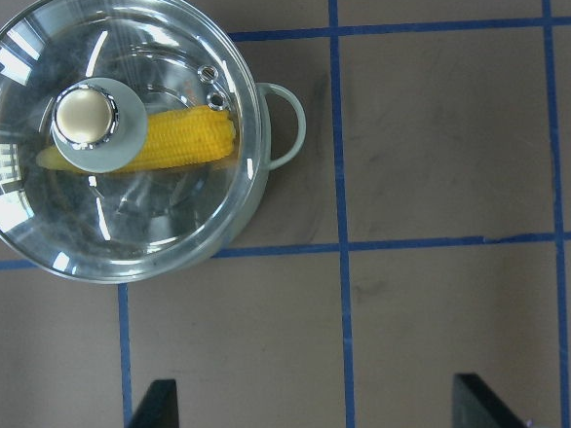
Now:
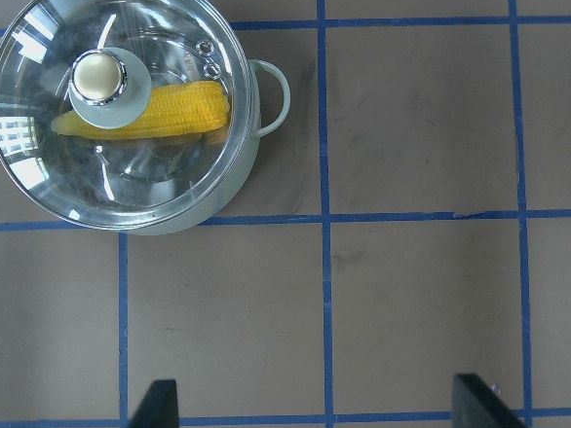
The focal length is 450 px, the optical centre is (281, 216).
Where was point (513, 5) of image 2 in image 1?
[547, 5]
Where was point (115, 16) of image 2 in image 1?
[107, 33]
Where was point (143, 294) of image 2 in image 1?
[147, 334]
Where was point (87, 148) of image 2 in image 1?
[79, 181]
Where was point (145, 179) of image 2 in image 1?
[144, 213]
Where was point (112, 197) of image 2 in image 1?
[108, 237]
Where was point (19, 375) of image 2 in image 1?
[16, 425]
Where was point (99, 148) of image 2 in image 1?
[93, 180]
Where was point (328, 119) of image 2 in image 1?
[344, 137]
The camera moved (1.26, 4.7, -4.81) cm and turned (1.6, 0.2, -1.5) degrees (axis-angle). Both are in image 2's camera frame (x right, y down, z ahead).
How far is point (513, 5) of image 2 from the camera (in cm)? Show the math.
In image 1: (547, 5)
Lens distortion: small
With the camera's turn undone = (547, 5) rotated by (-1.6, -0.2, 1.5) degrees = (547, 27)
Parallax in x = 547 - 513 = 34 px
Pixels from centre = 547 - 281 = 266 px
Depth = (focal length * move right - pixels from centre * move ahead) / parallax = (450 * 1.26 - 266 * (-4.81)) / 34 = (567 - (-1279.46)) / 34 = 1846.46 / 34 = 54.3 cm
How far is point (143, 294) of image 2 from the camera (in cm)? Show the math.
In image 1: (147, 334)
Lens distortion: small
With the camera's turn undone = (147, 334) rotated by (-1.6, -0.2, 1.5) degrees = (141, 344)
Parallax in y = 344 - 294 = 50 px
Pixels from centre = 344 - 216 = 128 px
Depth = (focal length * move down - pixels from centre * move ahead) / parallax = (450 * 4.7 - 128 * (-4.81)) / 50 = (2115 - (-615.68)) / 50 = 2730.68 / 50 = 54.6 cm
